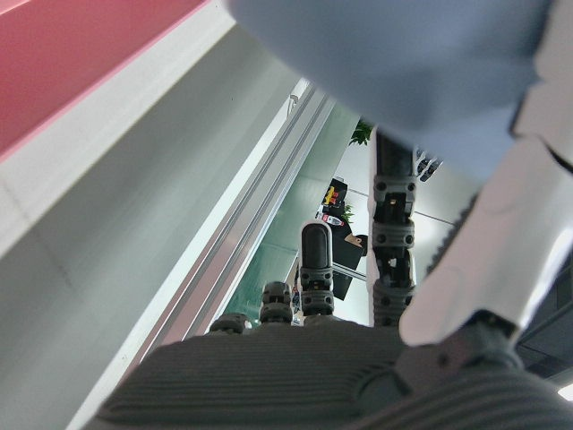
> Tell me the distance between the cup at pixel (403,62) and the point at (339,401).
76 millimeters
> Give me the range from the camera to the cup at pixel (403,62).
98 millimeters
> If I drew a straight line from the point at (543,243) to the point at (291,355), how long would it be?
51 millimeters
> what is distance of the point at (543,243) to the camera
69 millimeters
